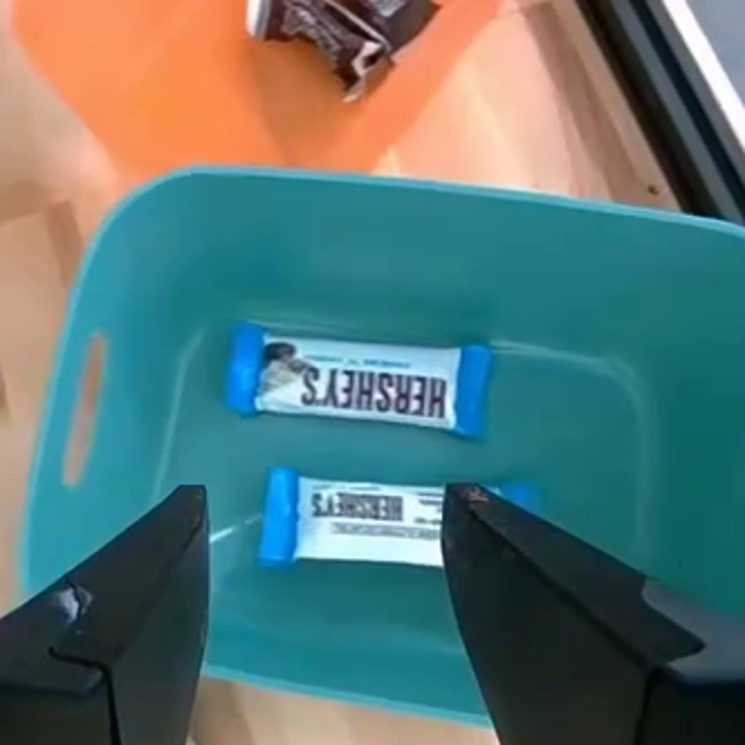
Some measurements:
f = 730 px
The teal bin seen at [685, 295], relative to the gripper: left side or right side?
right
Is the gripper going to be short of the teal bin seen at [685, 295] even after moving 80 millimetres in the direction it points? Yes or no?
Yes.
